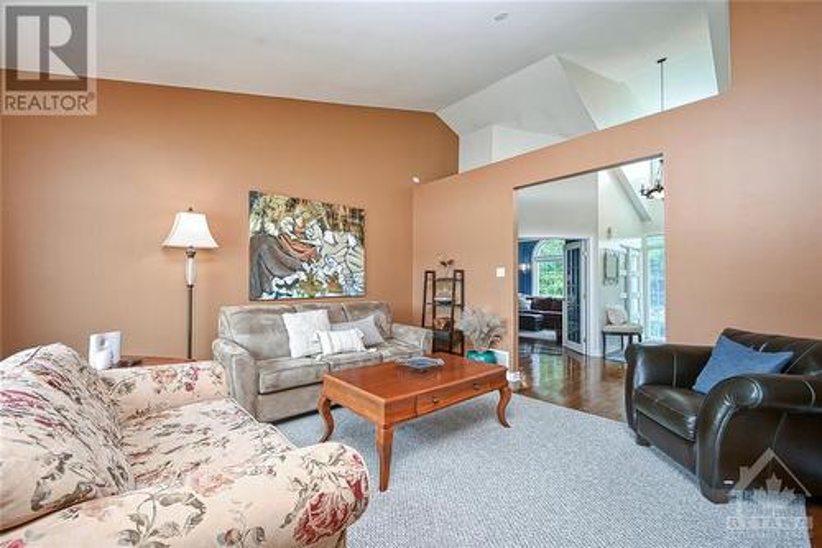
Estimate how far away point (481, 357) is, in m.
4.21
